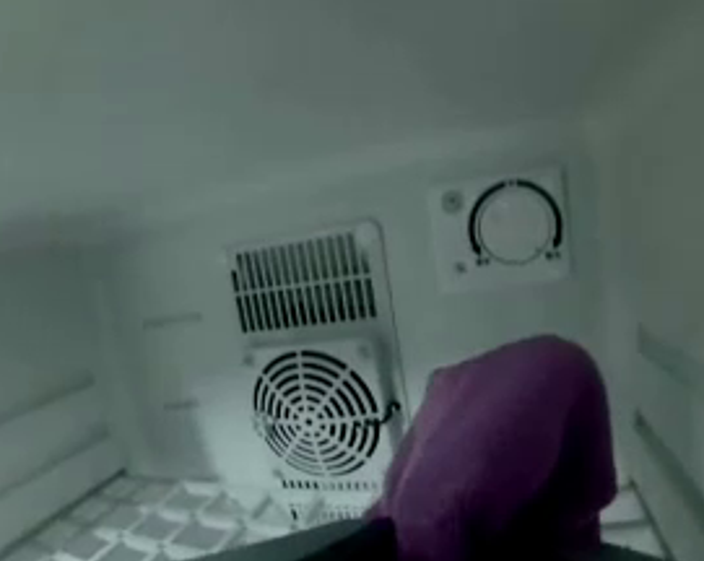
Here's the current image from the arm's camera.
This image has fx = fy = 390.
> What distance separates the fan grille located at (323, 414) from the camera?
About 0.209m
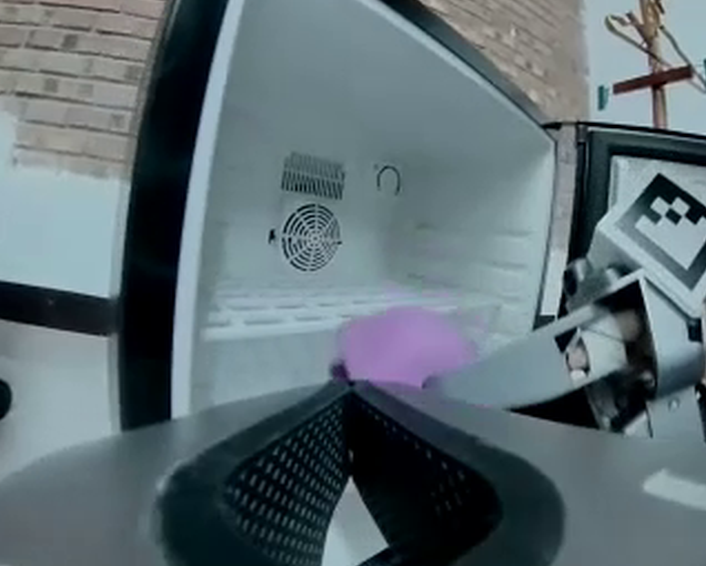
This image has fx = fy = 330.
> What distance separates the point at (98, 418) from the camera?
About 0.422m
